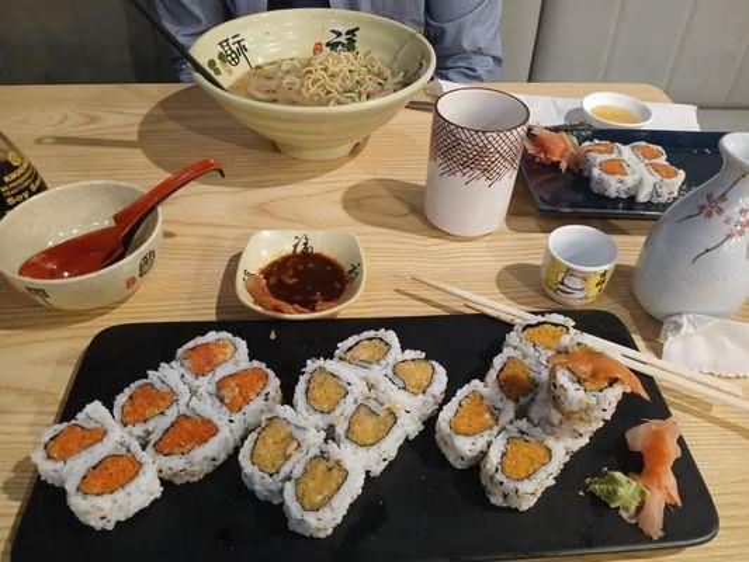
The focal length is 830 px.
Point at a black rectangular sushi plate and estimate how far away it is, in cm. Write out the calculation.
Pixel: (593, 204)
Edges: (530, 194), (718, 152)
Size in pixels = √((718 - 530)² + (194 - 152)²) = 193 px
Real size ≈ 14.8 cm
Distance from the camera = focal length × real size / size in pixels = 830 × 14.8 / 193 = 63.6 cm
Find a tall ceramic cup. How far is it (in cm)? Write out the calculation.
Pixel: (474, 159)
Edges: (458, 235), (486, 89)
Size in pixels = √((486 - 458)² + (235 - 89)²) = 149 px
Real size ≈ 10.4 cm
Distance from the camera = focal length × real size / size in pixels = 830 × 10.4 / 149 = 57.9 cm
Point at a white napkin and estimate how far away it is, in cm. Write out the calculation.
Pixel: (575, 114)
Edges: (426, 89), (699, 125)
Size in pixels = √((699 - 426)² + (125 - 89)²) = 275 px
Real size ≈ 24.9 cm
Distance from the camera = focal length × real size / size in pixels = 830 × 24.9 / 275 = 75.2 cm
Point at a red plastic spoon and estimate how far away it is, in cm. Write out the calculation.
Pixel: (107, 236)
Edges: (37, 278), (217, 162)
Size in pixels = √((217 - 37)² + (278 - 162)²) = 214 px
Real size ≈ 14.3 cm
Distance from the camera = focal length × real size / size in pixels = 830 × 14.3 / 214 = 55.5 cm
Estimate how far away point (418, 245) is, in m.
0.604
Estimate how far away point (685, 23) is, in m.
0.984
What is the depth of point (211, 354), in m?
0.504
